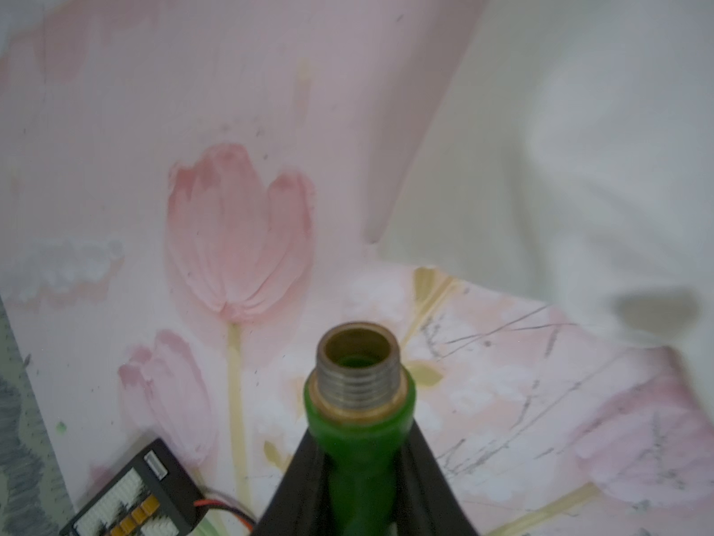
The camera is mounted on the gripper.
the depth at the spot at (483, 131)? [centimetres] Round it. About 14 centimetres
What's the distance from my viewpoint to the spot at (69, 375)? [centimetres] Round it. About 26 centimetres
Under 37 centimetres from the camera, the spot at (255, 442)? Yep
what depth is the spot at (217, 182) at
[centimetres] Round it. About 19 centimetres
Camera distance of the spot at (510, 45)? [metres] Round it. About 0.13 metres
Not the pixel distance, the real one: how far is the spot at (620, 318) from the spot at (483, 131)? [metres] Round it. About 0.10 metres
